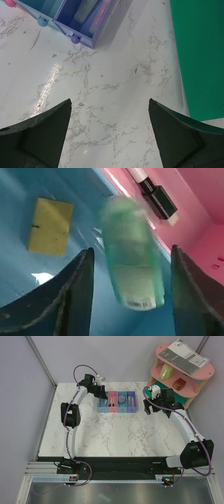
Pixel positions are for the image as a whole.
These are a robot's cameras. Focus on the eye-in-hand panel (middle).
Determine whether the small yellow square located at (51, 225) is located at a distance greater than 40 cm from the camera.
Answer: No.
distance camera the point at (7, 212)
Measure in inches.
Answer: 7.6 in.
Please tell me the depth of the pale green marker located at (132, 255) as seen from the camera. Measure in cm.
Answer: 13.5 cm.
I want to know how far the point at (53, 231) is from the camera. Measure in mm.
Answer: 193 mm.
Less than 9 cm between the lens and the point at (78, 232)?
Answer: No.
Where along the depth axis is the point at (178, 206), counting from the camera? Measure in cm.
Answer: 24.4 cm.
